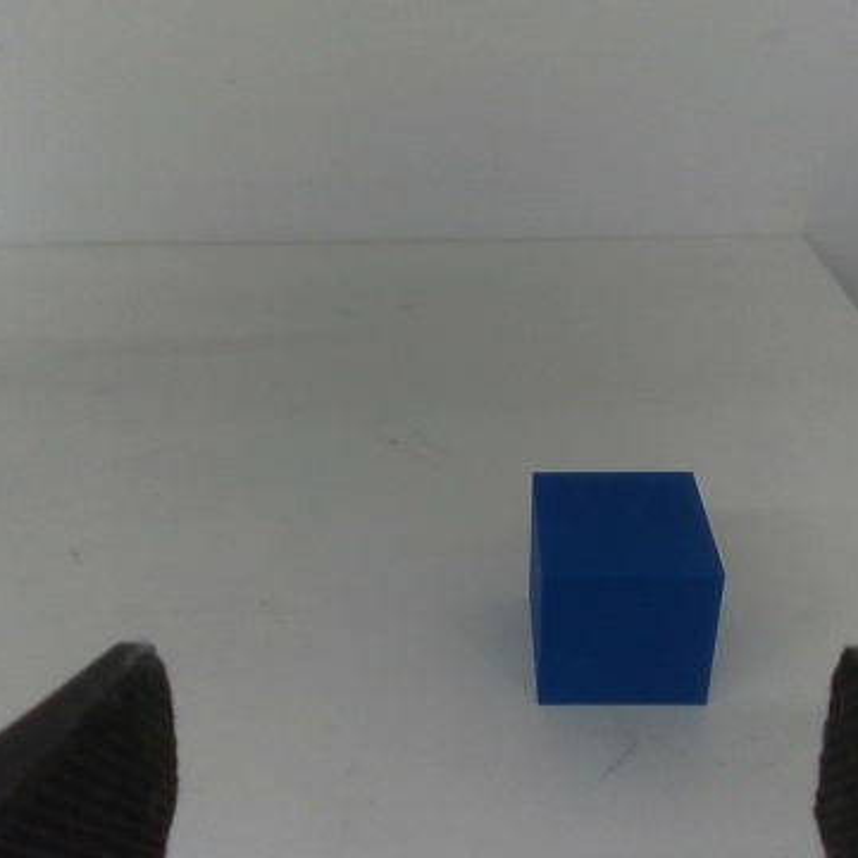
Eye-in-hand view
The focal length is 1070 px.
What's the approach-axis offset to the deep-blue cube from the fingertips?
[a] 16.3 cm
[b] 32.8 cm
[a] 16.3 cm
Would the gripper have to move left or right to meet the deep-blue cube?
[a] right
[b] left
[a] right
